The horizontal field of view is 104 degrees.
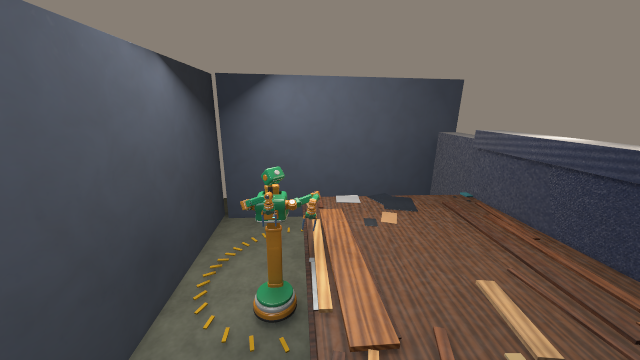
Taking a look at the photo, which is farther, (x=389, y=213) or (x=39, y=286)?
(x=389, y=213)

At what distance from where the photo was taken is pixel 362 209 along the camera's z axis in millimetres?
2926

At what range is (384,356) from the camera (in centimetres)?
119.5

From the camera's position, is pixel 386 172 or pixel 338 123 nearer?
pixel 338 123

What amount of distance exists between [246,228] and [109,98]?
106.38 inches

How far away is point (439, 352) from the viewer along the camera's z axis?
120.3 centimetres

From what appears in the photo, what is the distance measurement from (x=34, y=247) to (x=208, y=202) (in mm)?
2483

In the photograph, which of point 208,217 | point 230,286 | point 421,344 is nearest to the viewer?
point 421,344

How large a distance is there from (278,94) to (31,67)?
291.4 cm

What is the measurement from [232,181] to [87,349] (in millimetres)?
2893

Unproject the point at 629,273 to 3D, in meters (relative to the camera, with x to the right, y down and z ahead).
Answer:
(2.224, 0.672, 1.798)

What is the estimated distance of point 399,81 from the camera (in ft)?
13.321

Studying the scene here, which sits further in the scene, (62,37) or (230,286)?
(230,286)

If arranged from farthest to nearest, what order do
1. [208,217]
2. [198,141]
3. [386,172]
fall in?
[386,172], [208,217], [198,141]

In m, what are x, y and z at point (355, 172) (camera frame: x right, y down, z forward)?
(0.628, -0.133, 4.426)

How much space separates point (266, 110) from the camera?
13.136 ft

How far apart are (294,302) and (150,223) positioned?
1518mm

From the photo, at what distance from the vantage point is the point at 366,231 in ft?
7.891

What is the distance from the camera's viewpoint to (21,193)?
1.210 m

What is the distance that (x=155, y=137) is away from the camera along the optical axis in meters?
2.360

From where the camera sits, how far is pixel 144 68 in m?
2.200

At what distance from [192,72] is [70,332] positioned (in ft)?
9.430

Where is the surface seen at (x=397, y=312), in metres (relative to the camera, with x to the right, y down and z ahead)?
(0.451, 0.770, 1.455)
